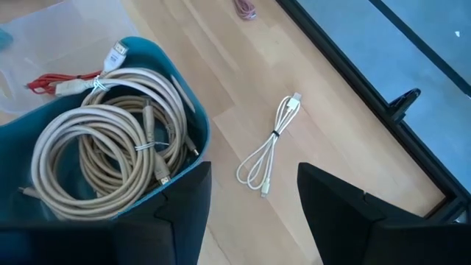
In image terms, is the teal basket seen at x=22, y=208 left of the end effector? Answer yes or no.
yes
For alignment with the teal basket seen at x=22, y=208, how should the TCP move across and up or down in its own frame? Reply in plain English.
The in-plane displacement from the gripper axis to the teal basket seen at x=22, y=208 amounts to 12.1 in left and 6.4 in down.
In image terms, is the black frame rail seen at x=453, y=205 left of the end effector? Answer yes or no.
no
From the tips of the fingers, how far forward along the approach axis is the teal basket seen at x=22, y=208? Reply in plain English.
Measured along the approach axis, the fingertips are short of the teal basket seen at x=22, y=208 by 7.0 in.
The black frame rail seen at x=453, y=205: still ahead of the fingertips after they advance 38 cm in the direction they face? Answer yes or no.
no
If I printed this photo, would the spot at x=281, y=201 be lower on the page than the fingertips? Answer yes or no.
Yes.
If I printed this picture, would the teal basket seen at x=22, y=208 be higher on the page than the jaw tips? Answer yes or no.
No.
